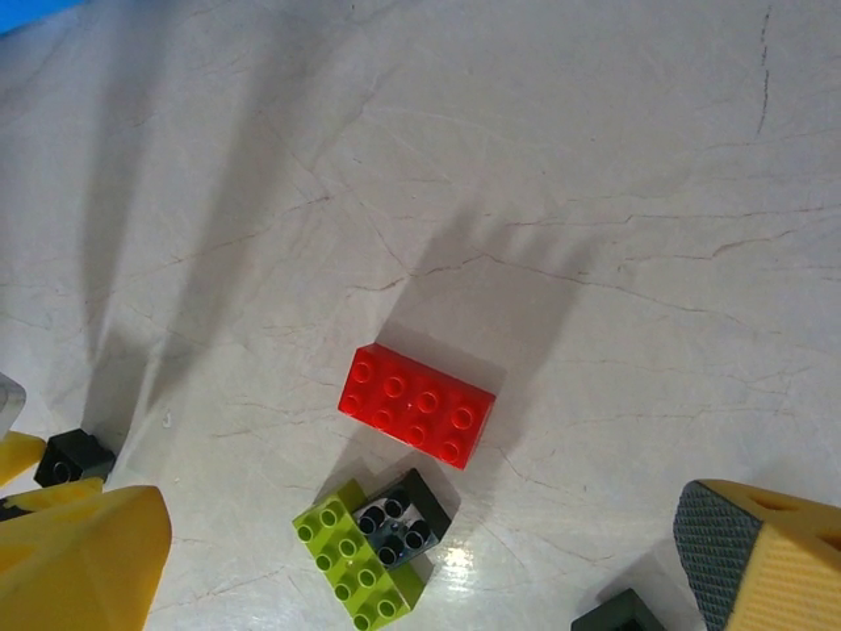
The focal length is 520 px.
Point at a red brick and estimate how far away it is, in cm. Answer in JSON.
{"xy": [418, 405], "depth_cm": 21.9}
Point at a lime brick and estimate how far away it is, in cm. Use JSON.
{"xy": [344, 568], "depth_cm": 24.2}
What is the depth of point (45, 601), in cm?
6.4
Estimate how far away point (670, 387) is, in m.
0.208
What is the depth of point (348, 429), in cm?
25.8
